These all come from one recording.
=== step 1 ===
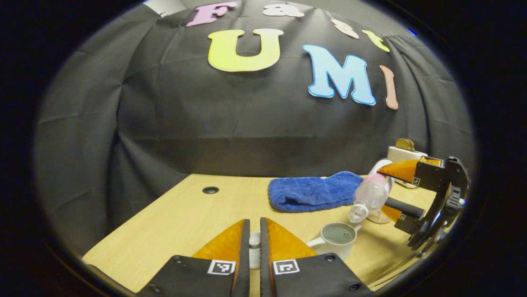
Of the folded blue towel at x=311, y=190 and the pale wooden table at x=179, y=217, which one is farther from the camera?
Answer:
folded blue towel
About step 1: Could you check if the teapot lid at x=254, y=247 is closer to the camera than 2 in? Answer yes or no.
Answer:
No
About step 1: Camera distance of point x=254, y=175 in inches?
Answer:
25.0
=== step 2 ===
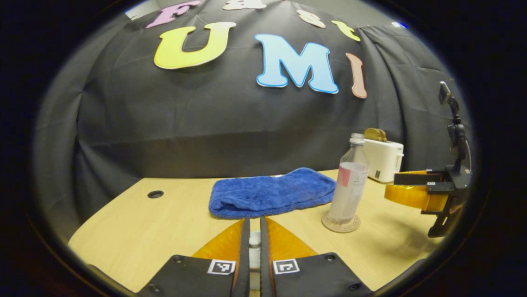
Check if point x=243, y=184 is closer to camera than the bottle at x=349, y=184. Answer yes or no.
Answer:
No
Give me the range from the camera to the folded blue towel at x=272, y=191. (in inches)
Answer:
15.1
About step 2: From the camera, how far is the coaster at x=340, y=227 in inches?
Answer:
9.6
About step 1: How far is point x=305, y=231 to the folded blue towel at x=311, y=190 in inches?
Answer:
6.7
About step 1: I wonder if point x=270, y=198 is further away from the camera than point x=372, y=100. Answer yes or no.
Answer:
No
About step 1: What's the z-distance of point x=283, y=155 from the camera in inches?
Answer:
24.3
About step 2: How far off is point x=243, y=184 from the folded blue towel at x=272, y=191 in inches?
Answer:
4.1
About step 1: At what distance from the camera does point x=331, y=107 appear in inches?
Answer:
23.0
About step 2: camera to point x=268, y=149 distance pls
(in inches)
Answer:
22.9
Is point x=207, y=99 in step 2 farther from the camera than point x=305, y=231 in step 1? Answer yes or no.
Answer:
Yes
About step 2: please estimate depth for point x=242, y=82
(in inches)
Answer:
20.0
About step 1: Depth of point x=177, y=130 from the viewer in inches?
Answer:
21.4
